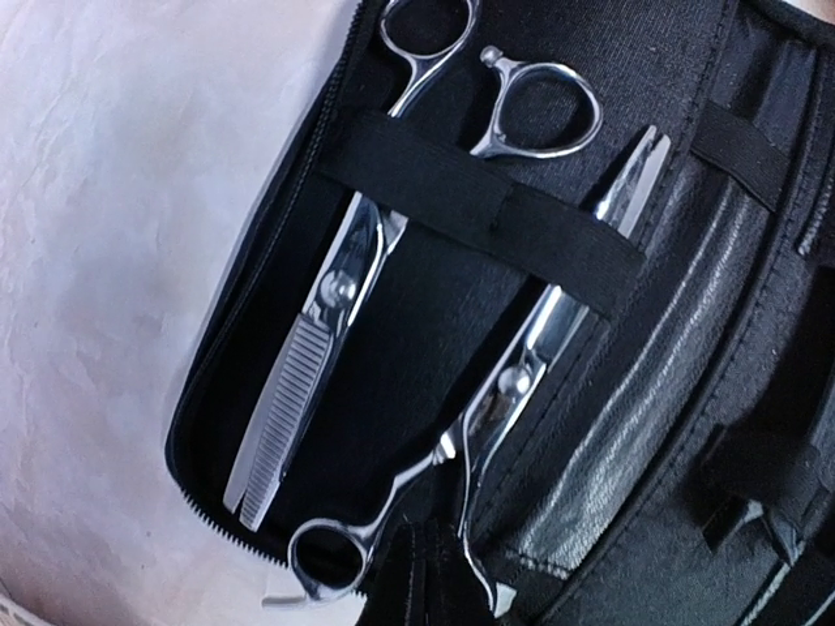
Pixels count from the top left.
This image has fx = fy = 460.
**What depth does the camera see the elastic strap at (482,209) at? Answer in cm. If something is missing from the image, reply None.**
10.0

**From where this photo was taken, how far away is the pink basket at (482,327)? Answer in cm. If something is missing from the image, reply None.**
None

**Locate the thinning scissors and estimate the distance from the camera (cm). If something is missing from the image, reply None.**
(321,377), 10.5 centimetres

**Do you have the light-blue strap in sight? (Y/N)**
N

